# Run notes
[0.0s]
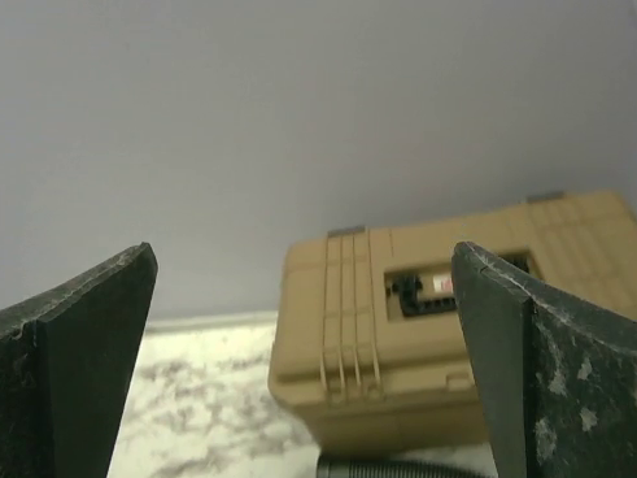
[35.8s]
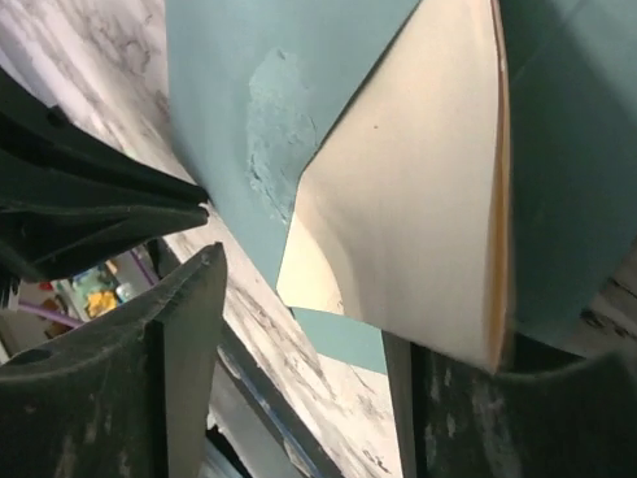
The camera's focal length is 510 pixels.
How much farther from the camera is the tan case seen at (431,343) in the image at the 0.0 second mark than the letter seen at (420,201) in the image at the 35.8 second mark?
16.3 inches
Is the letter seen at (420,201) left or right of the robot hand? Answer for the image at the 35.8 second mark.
Right
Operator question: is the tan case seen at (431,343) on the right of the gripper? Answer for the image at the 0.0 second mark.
Yes
